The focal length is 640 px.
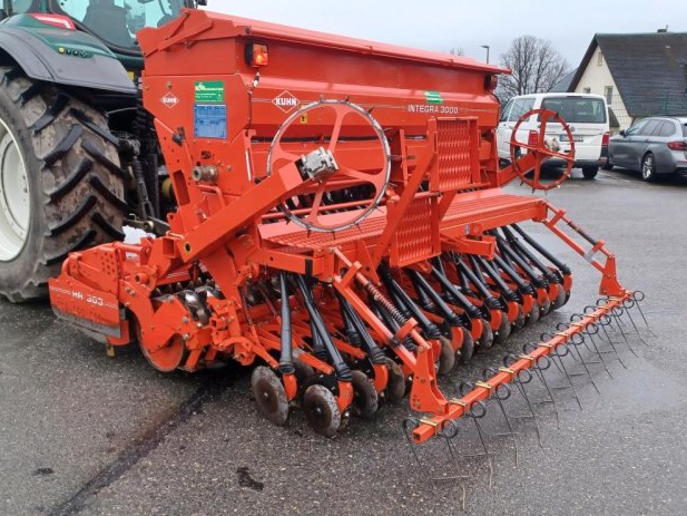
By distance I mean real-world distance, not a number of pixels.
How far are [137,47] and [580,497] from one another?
3926 millimetres

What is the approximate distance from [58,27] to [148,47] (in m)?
1.21

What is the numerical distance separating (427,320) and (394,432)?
22.0 inches

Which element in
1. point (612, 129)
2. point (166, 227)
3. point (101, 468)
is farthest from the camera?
point (612, 129)

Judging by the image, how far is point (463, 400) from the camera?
250cm

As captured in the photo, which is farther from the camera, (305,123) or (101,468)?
(305,123)

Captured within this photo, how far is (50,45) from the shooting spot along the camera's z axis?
3.57 metres

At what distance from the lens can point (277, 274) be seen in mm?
3005

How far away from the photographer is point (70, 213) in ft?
11.7

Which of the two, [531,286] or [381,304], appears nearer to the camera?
[381,304]

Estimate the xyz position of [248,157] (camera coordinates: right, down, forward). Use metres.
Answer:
(-0.41, -0.44, 2.77)

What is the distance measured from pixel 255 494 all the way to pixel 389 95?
7.08 feet

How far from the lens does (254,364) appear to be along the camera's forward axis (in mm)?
3399

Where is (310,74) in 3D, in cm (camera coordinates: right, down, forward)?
(-16, -89, 309)

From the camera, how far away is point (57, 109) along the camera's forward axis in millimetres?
3561

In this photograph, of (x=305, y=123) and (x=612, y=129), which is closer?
(x=305, y=123)

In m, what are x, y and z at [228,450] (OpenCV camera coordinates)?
(-0.48, 0.80, 2.63)

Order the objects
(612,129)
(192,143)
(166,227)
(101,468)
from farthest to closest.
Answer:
(612,129), (166,227), (192,143), (101,468)

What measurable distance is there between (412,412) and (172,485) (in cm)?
113

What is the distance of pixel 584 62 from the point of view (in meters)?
36.1

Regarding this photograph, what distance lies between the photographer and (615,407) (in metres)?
3.14

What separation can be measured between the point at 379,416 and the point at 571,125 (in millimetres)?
11440

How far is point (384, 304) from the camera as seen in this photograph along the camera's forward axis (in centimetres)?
272
